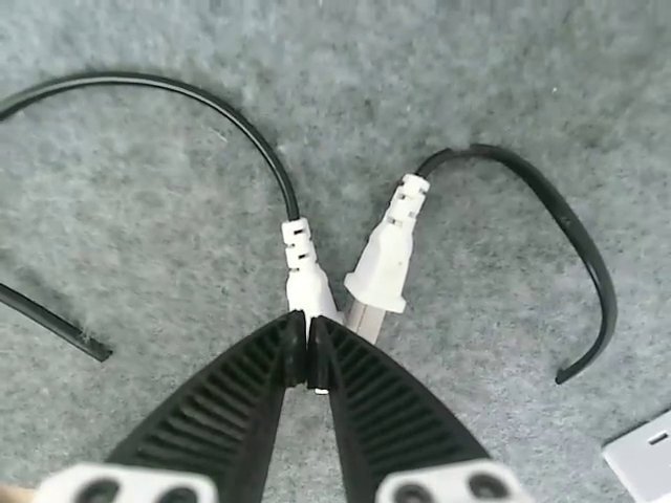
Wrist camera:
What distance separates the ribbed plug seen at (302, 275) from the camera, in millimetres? 137 mm
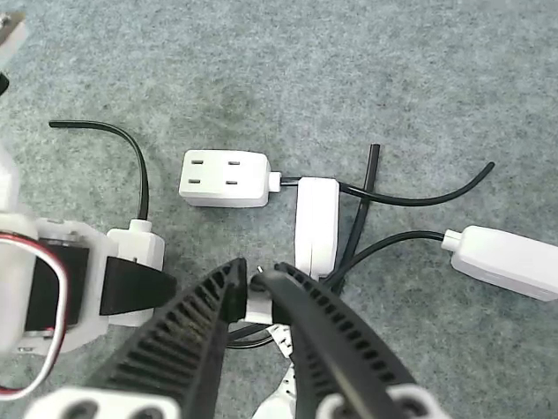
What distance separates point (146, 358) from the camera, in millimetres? 84 mm
